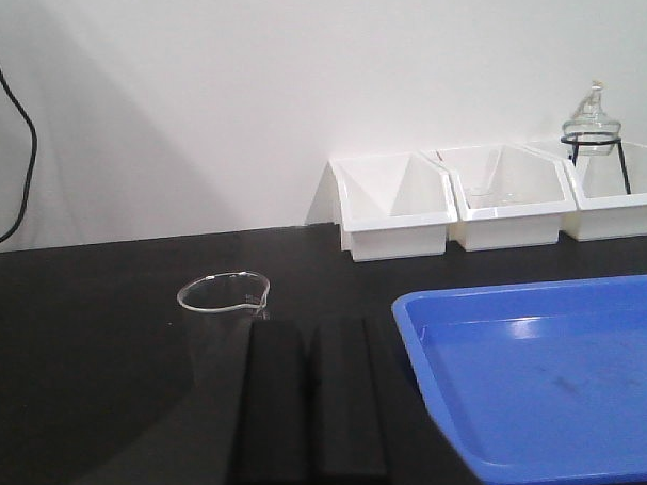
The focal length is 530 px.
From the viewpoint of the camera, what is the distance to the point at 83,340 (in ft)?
1.911

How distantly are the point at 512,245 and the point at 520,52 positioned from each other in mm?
341

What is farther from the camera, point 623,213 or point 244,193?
point 244,193

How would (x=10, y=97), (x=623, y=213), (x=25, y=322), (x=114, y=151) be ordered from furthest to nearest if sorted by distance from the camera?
(x=114, y=151)
(x=10, y=97)
(x=623, y=213)
(x=25, y=322)

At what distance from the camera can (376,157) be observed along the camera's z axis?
0.896 m

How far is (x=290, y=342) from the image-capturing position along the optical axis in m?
0.101

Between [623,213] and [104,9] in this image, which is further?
[104,9]

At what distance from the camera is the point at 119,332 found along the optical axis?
1.948 feet

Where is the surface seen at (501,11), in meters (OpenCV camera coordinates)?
(0.283, -0.369, 0.842)

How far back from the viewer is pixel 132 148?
0.871 m

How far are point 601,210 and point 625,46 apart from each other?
34.2 centimetres

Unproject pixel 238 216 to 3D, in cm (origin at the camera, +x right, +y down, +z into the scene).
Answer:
(-15.0, -4.5, 92.2)

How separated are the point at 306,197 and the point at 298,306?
0.334 m

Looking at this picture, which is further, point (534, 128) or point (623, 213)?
point (534, 128)

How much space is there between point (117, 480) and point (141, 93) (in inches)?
34.30

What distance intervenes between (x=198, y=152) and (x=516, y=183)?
52.3cm

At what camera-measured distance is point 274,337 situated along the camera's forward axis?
0.103 metres

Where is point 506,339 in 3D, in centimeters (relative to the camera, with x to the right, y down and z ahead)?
(17.4, 9.2, 51.6)

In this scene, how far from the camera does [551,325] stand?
21.04 inches

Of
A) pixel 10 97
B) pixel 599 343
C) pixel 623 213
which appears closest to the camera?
pixel 599 343

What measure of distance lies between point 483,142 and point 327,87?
11.15 inches

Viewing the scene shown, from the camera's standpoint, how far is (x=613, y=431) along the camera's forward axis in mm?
384

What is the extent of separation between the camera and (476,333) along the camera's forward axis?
52.9cm
